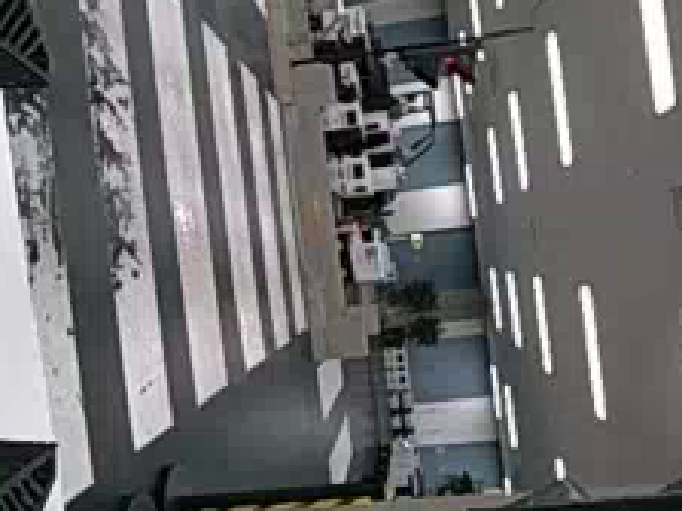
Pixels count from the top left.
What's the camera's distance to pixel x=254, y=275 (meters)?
4.586 meters
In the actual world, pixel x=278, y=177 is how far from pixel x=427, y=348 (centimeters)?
872.0 centimeters
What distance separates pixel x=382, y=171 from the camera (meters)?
9.904 meters
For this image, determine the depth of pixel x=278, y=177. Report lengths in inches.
236.3 inches
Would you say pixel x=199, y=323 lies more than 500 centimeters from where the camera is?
no
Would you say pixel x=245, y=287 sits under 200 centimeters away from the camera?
no
